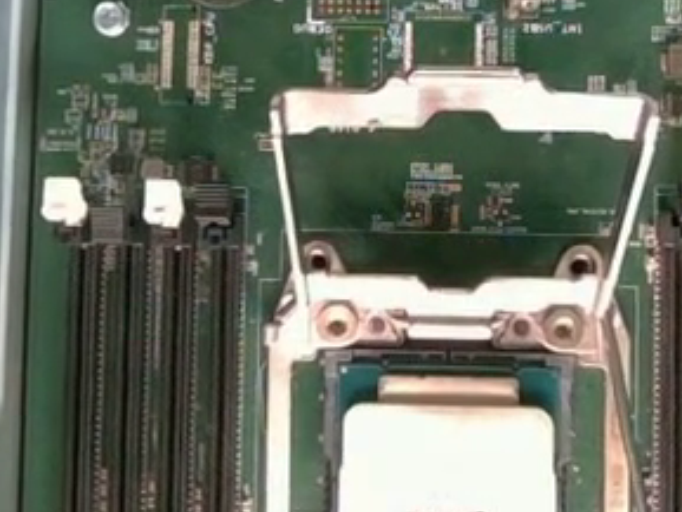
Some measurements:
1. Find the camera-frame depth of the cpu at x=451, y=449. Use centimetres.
19.1 centimetres.
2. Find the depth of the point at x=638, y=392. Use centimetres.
19.6 centimetres.
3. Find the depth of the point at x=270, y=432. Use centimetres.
20.2 centimetres.
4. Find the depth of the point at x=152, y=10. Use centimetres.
20.2 centimetres.
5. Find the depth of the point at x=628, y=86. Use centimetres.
19.4 centimetres.
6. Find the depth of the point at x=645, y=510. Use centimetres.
19.1 centimetres.
